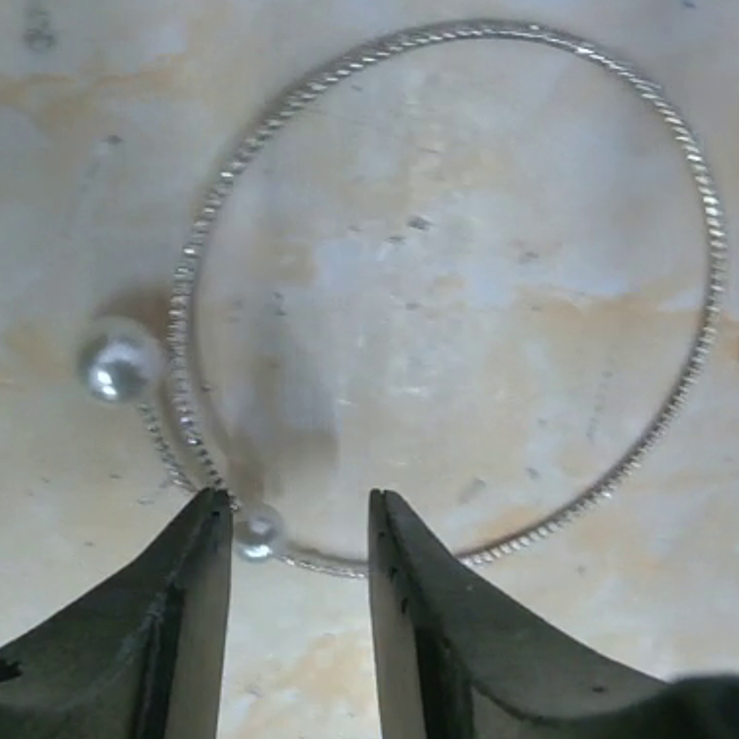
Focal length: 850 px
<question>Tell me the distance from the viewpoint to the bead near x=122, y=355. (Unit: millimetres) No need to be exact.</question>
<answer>147mm.</answer>
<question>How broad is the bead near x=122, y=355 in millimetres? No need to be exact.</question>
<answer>14mm.</answer>
